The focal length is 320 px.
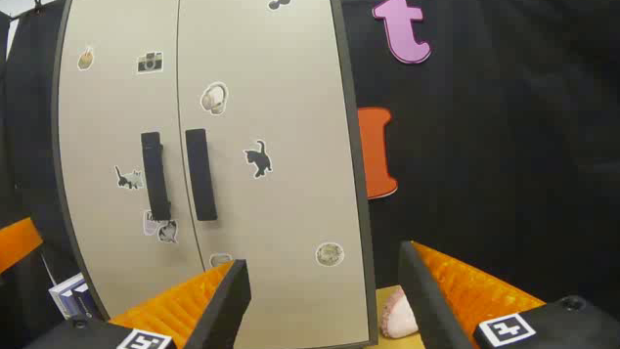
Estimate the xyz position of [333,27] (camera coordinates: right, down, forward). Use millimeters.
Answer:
(37, -251, 428)

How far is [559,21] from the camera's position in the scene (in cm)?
61.0

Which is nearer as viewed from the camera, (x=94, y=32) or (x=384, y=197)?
(x=94, y=32)

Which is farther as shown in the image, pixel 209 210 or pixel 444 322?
pixel 209 210

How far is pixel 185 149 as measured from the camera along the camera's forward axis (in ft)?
1.459

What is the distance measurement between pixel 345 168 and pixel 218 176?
188 millimetres

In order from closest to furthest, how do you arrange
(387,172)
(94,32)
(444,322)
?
(444,322), (94,32), (387,172)

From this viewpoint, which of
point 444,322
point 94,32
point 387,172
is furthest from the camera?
point 387,172

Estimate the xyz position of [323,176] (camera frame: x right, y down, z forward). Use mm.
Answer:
(19, 4, 458)

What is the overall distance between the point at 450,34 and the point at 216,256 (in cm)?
99.5

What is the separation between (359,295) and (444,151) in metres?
0.617

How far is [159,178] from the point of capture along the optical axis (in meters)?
0.422

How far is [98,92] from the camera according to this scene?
0.436 m

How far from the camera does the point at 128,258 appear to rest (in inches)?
18.76

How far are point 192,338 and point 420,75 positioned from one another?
96.6 cm

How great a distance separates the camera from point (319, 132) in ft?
1.471

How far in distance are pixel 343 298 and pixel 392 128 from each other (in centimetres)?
58.5

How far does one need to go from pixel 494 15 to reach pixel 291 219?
1.065 m

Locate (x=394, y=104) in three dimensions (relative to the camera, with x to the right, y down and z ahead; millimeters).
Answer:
(252, -231, 882)

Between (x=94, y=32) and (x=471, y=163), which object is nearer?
(x=94, y=32)

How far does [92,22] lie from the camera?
1.374 feet

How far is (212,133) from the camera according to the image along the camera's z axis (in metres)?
0.444

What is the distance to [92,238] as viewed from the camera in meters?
0.455
